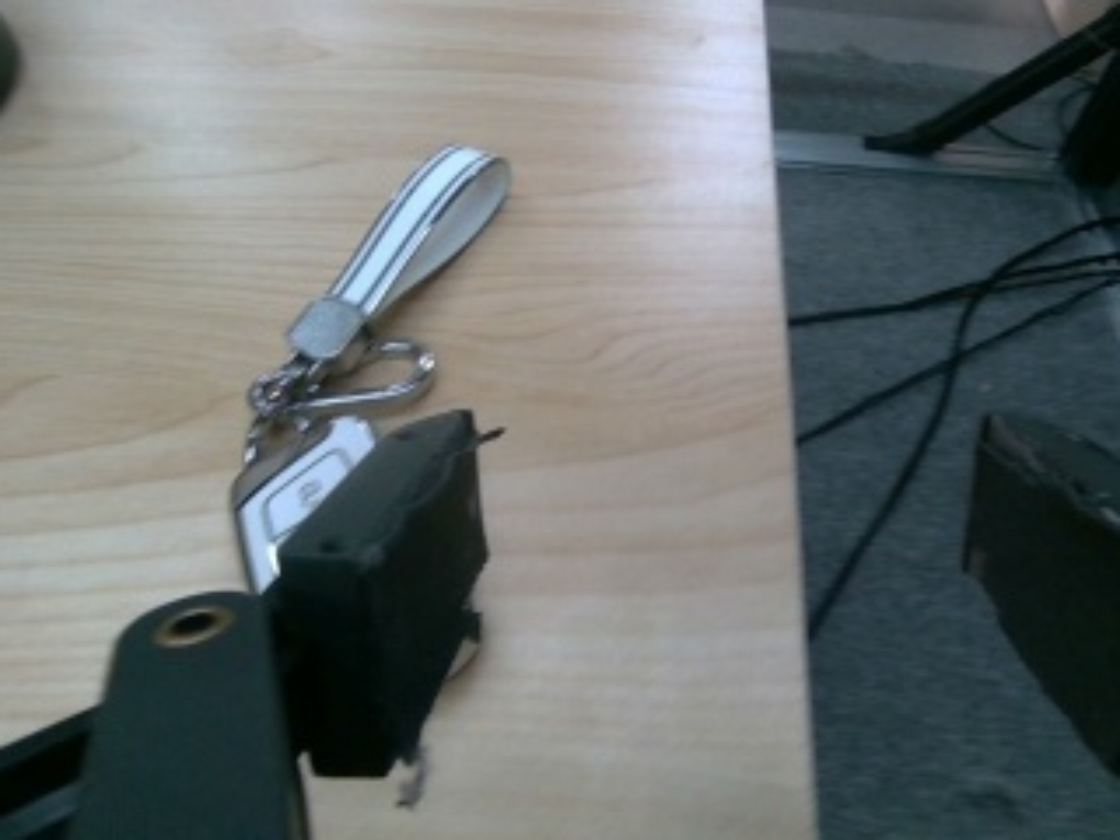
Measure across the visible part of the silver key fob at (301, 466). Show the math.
Real size ≈ 3.4 cm
Opposite edges: (242, 546), (338, 417)
Apparent size = √((338 - 242)² + (546 - 417)²) = 161 px
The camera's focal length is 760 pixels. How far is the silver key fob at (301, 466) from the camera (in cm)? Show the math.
Distance = focal length × real size / apparent size = 760 × 3.4 / 161 = 16.0 cm
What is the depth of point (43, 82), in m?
0.270
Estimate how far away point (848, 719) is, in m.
0.769
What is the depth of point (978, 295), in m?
1.108
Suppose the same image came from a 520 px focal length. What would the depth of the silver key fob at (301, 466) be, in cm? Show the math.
Distance = focal length × real size / apparent size = 520 × 3.4 / 161 = 11.0 cm
